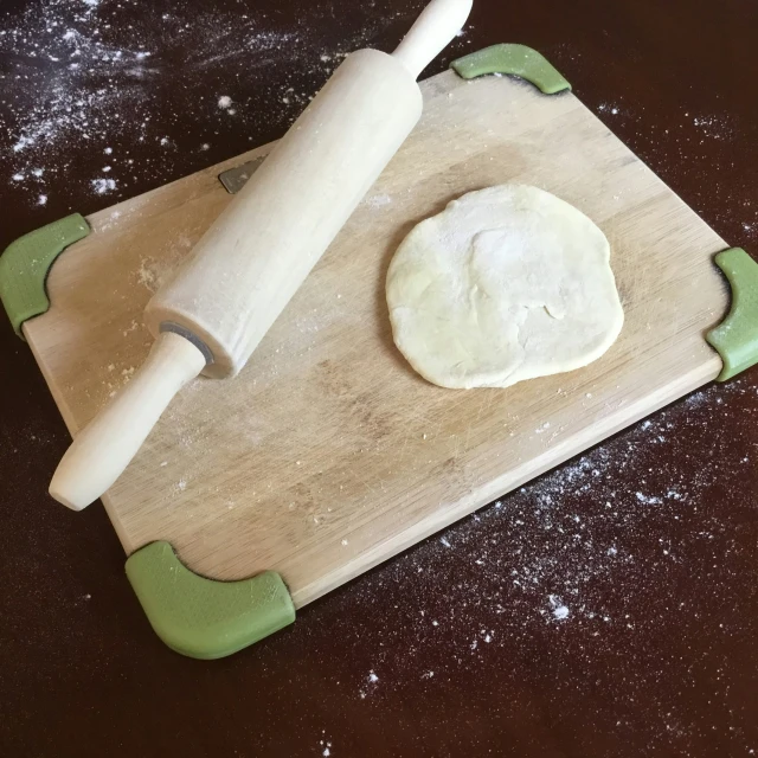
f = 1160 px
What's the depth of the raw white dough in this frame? 73.4 centimeters
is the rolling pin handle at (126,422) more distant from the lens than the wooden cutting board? no
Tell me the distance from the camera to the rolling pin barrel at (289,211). 68.6 centimeters
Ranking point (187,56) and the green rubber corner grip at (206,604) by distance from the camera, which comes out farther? point (187,56)
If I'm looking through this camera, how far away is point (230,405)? 71.1 centimeters
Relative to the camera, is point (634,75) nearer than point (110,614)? no
